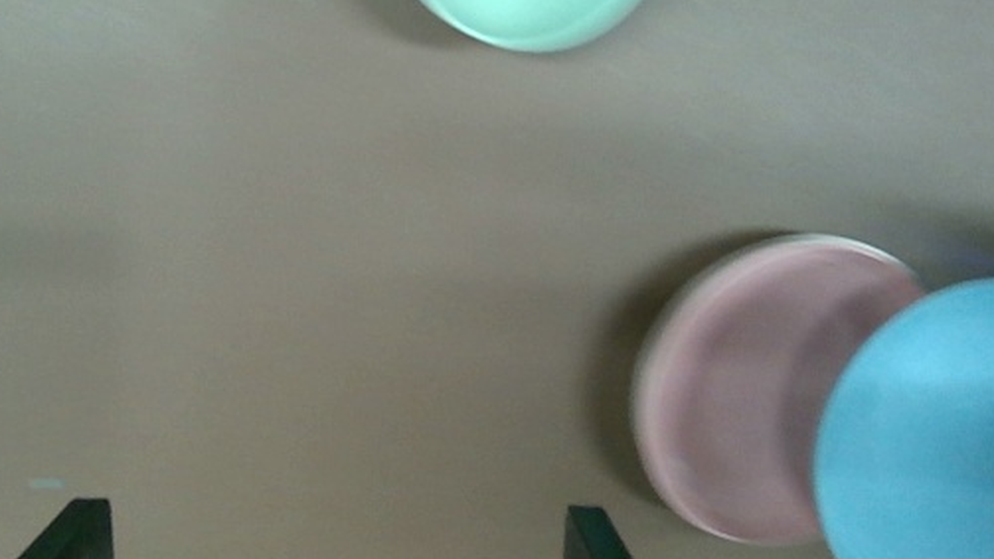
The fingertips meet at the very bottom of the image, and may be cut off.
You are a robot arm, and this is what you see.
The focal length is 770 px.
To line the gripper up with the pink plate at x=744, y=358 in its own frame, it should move 9 inches right and 1 inch down.
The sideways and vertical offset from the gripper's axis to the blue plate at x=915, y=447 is 12 inches right and 3 inches down.
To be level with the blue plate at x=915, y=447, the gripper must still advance 10 inches.
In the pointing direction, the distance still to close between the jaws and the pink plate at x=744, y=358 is 12 inches.
